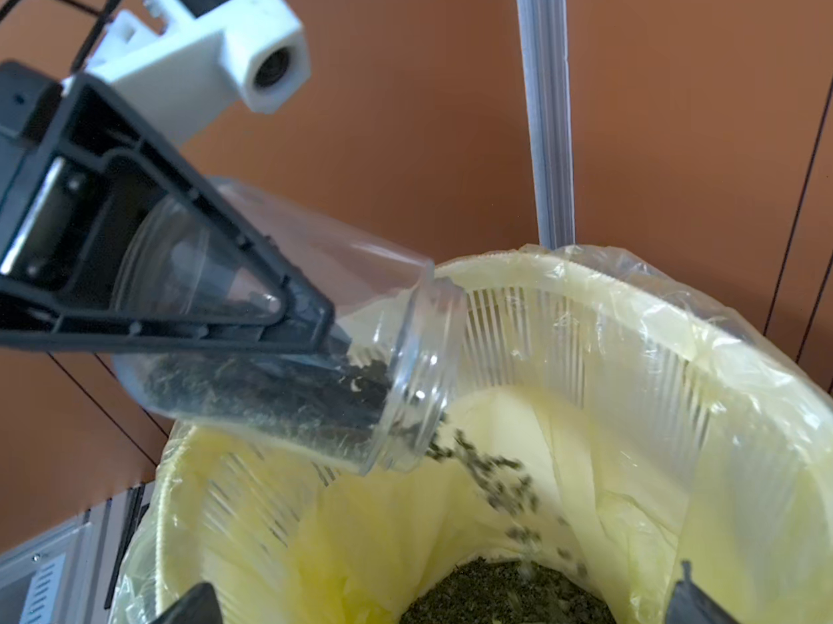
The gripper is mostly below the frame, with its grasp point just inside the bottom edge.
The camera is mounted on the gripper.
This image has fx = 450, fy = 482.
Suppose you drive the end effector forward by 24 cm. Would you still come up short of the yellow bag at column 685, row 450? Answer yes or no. no
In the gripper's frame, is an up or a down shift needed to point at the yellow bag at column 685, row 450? down
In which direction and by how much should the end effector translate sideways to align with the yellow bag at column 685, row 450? 12.4 cm to the right
